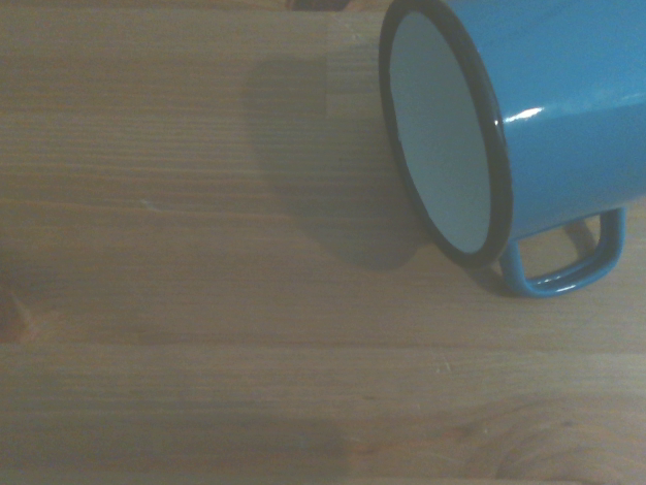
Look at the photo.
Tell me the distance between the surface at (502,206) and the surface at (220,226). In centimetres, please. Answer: About 11.6 cm apart.
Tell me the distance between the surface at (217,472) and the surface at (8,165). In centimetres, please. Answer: About 14.6 cm apart.
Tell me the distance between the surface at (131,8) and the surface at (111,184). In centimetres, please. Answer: About 7.5 cm apart.
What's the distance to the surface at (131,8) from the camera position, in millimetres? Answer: I'd estimate 263 mm.
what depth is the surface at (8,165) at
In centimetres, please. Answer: Somewhere near 25.2 cm.
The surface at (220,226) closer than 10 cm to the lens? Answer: No
